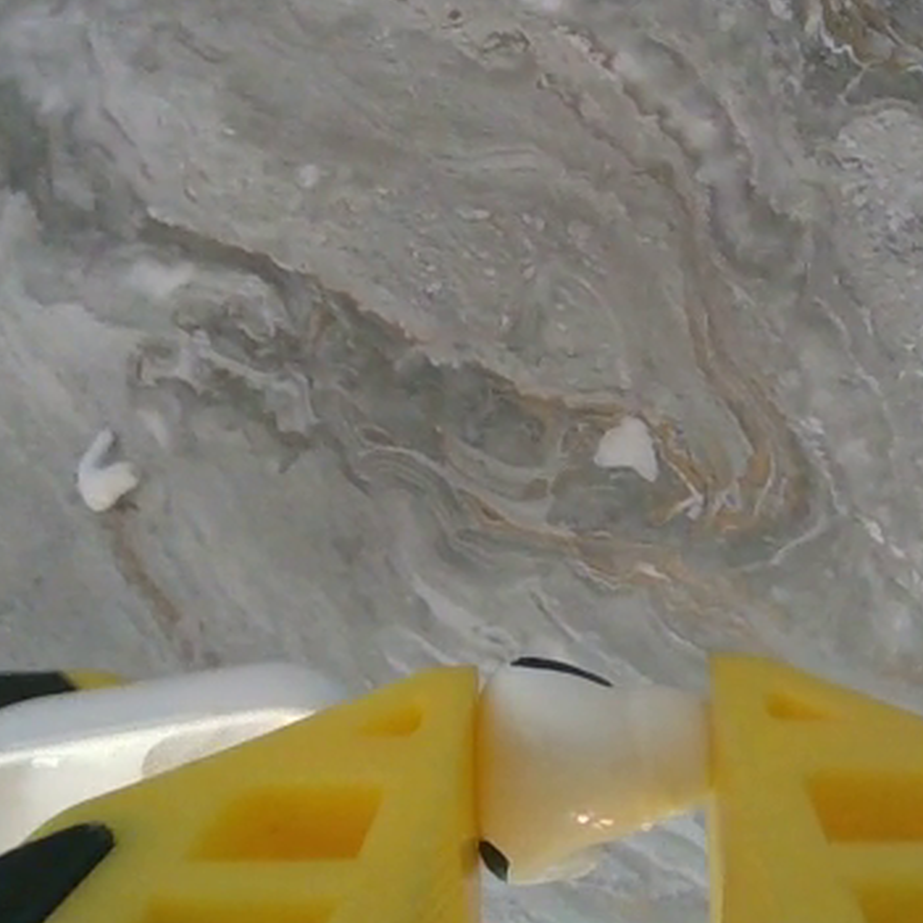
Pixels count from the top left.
How close are the fingertips to the earbud at (587,761), distance-wise? Tell me briefly.
The gap is 8 millimetres.
